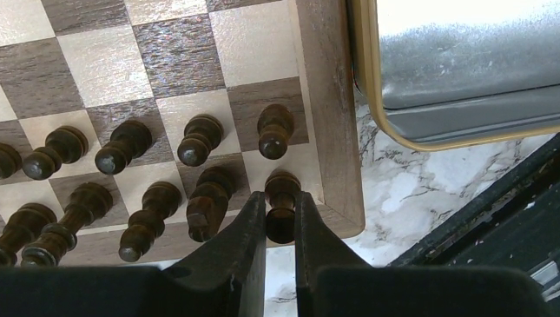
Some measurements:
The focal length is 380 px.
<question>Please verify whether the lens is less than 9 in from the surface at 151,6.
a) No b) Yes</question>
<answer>b</answer>
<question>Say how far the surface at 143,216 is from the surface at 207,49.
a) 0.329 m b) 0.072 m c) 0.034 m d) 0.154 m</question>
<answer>b</answer>
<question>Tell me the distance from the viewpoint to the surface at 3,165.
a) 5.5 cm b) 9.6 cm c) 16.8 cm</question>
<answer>c</answer>
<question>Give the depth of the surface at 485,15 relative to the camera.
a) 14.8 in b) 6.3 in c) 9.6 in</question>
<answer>b</answer>
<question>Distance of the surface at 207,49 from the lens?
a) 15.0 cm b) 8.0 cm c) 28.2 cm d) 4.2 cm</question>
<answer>a</answer>
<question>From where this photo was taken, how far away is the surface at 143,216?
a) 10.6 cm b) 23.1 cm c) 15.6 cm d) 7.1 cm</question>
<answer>c</answer>
